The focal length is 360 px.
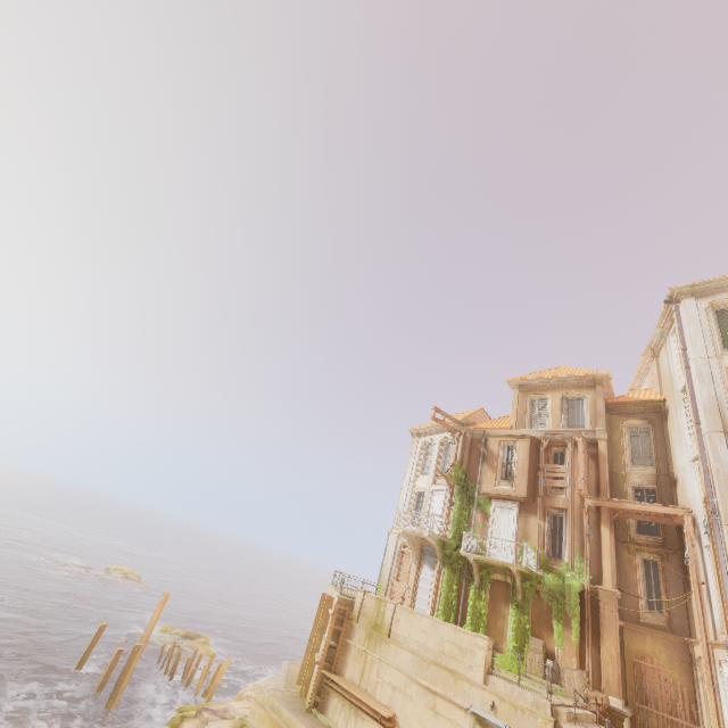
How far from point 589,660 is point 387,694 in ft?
30.9

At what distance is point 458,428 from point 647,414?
37.7ft

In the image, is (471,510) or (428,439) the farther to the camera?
(428,439)

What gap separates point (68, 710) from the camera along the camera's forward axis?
19312mm

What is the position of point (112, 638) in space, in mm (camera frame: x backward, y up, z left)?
(-30500, -23018, 21112)

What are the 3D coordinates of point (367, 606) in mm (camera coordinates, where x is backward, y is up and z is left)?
(-19797, -13208, -217)

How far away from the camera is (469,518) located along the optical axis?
23609 mm

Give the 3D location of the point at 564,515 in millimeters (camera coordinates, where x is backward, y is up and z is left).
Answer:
(-20688, -8631, -11410)

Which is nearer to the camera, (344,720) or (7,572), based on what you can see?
(344,720)

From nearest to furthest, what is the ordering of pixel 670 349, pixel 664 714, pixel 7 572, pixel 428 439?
pixel 664 714
pixel 670 349
pixel 428 439
pixel 7 572

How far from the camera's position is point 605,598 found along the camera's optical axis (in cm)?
1755

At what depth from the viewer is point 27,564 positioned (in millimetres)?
44375

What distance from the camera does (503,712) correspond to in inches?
525

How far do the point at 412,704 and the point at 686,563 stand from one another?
14.7 m

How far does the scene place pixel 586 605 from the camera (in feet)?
58.5

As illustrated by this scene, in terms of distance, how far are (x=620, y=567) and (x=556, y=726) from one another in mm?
10145

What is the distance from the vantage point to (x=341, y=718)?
17.2 metres

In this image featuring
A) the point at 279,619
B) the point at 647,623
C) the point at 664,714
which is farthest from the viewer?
the point at 279,619

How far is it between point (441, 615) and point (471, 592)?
2218 mm

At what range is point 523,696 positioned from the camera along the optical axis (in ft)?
43.5

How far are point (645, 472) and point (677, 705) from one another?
10.4 metres

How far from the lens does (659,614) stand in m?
17.8

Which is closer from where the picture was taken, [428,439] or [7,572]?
[428,439]
